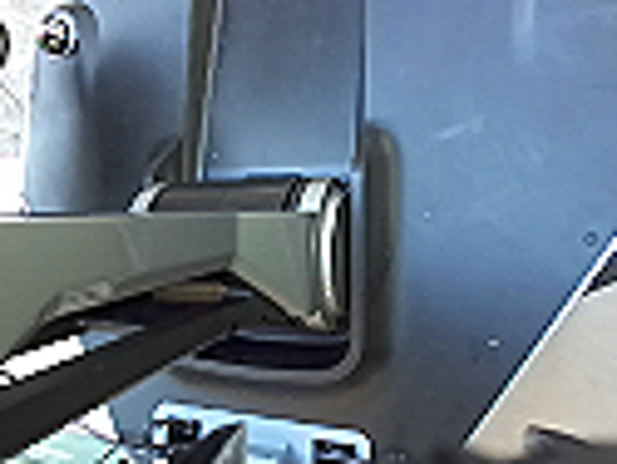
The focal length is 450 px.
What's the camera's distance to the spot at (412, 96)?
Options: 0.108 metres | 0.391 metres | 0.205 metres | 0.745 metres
0.391 metres
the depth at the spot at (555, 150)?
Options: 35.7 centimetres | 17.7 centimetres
35.7 centimetres
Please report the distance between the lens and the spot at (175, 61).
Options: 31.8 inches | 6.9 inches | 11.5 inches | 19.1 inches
19.1 inches
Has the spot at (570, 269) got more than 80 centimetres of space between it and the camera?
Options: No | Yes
No
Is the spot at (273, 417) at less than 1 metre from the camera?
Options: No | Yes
Yes
